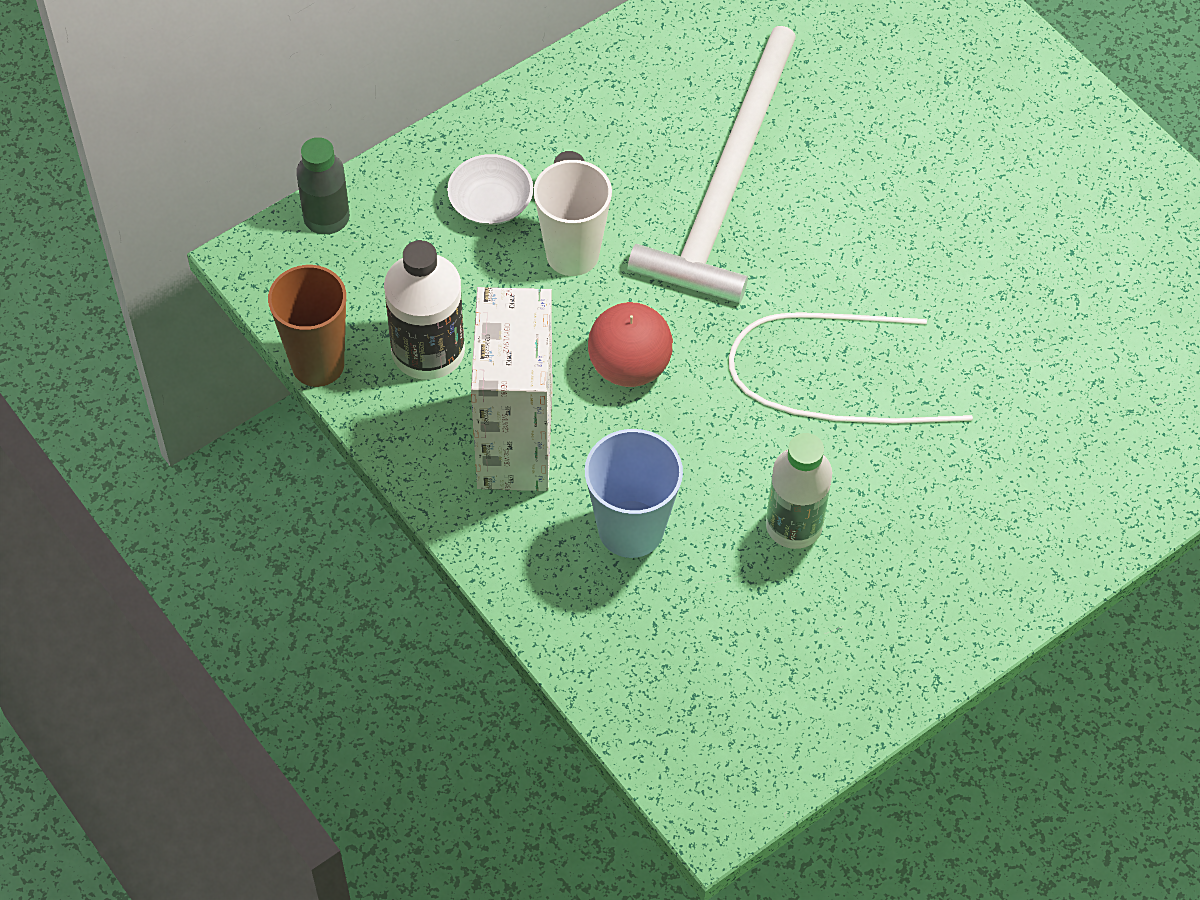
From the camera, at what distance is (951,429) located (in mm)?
2275

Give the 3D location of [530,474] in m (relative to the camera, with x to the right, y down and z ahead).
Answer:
(-0.061, 0.022, 2.212)

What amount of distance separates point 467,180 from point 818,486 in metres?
0.504

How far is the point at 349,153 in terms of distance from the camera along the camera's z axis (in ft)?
8.984

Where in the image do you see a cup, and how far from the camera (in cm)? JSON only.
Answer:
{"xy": [632, 485], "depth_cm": 221.1}

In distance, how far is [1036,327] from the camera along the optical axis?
7.654 ft

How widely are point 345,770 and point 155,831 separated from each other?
705 mm

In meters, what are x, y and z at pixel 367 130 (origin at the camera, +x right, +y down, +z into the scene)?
(-0.253, -0.348, 2.728)

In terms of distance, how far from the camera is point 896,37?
250.9cm

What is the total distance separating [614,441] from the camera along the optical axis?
215.6 cm

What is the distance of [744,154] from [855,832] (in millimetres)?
794

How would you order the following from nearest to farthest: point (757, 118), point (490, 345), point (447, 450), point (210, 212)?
point (490, 345)
point (447, 450)
point (757, 118)
point (210, 212)

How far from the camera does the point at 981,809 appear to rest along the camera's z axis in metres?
2.763

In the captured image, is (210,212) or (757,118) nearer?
(757,118)

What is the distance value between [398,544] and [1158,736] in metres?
0.894

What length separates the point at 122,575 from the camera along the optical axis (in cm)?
153.8

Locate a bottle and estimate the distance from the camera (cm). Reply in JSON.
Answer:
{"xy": [322, 187], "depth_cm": 231.7}

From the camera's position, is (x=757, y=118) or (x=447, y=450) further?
(x=757, y=118)

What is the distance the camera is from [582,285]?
7.716ft
